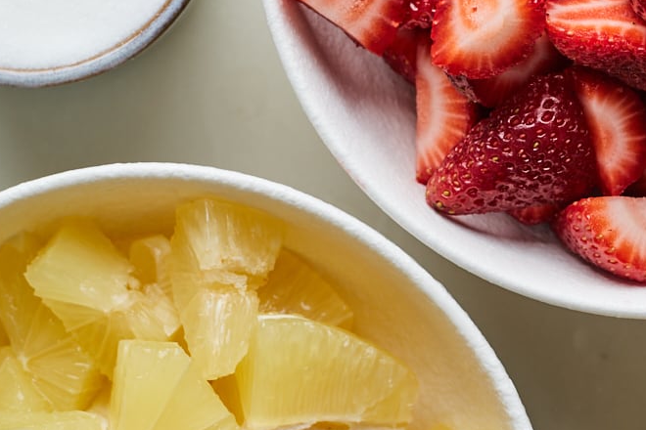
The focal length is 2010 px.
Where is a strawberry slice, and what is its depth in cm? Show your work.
Position in the image: (520, 154)
Endpoints: (431, 204), (584, 118)
Apparent size = √((584 - 431)² + (204 - 118)²) = 176 px
Actual size ≈ 3.6 cm
Depth = focal length × actual size / apparent size = 2010 × 3.6 / 176 = 41.1 cm
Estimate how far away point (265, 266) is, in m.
0.402
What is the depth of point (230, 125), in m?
0.455
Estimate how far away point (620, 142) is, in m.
0.404
